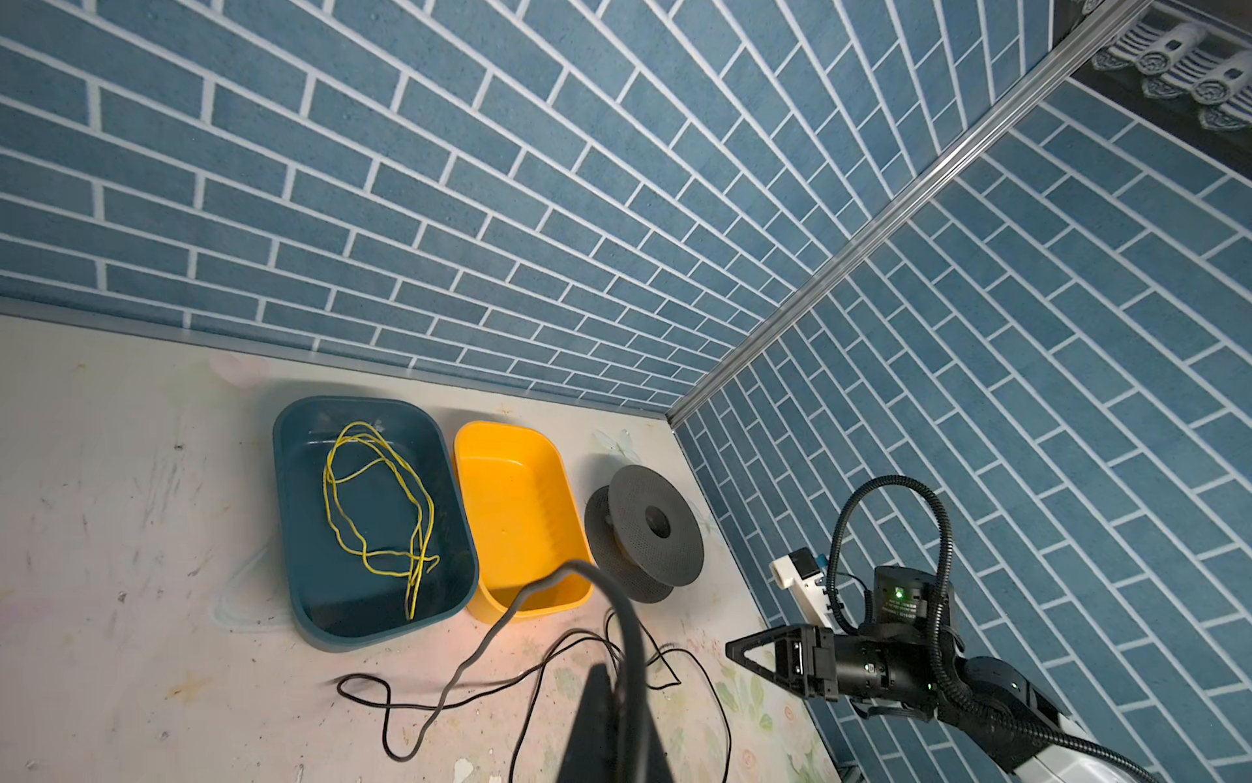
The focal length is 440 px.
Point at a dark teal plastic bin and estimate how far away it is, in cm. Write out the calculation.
Location: (345, 601)
Opposite edges: (351, 398), (394, 636)
Size in pixels = sqrt((394 - 351)**2 + (636 - 398)**2) = 242 px
Physical size ~ 24.3 cm
Depth = focal length * physical size / size in pixels = 440 * 24.3 / 242 = 44.2 cm
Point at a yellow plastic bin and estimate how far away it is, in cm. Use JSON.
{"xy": [510, 468], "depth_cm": 65.7}
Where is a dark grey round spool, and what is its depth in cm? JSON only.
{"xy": [645, 591], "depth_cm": 69.4}
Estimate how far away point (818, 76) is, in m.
0.536
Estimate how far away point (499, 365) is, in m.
0.741
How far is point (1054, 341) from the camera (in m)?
0.636
